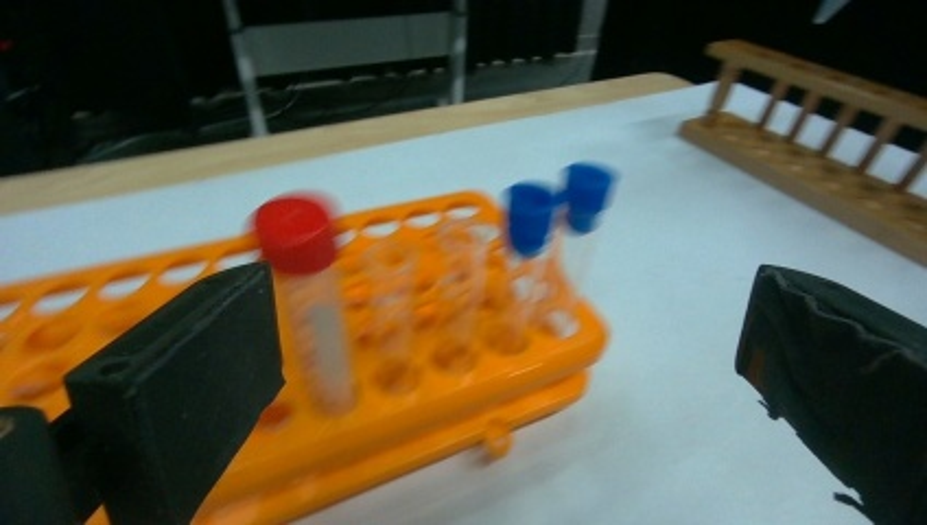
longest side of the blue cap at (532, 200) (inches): 0.9
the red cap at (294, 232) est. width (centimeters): 1.7
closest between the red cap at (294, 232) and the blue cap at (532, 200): red cap
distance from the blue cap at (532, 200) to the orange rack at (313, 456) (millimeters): 106
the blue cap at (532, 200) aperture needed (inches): 0.5
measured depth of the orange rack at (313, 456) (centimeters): 15.2
